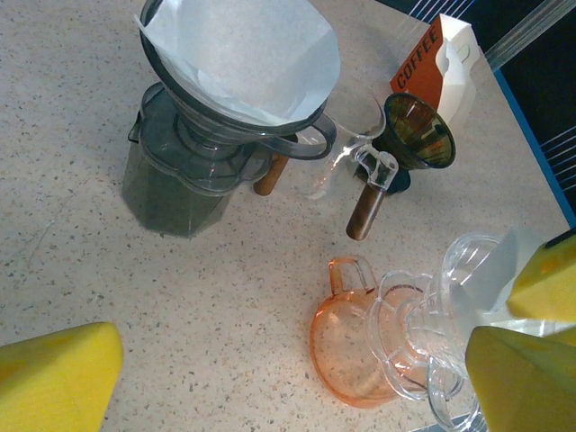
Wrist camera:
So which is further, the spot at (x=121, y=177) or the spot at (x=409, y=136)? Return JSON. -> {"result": "spot at (x=409, y=136)"}
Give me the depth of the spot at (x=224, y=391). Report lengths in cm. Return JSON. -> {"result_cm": 27.2}
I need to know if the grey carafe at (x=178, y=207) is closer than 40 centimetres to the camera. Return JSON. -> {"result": true}
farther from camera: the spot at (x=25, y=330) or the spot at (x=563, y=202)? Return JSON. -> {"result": "spot at (x=563, y=202)"}
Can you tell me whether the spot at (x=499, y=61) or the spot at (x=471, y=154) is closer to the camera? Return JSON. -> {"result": "spot at (x=471, y=154)"}
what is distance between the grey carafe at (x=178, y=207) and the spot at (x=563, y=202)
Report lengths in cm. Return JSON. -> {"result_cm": 76.6}
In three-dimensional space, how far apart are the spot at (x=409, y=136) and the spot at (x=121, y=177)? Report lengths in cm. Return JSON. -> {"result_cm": 34.5}
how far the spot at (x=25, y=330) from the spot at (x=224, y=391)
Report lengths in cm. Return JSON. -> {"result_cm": 14.6}
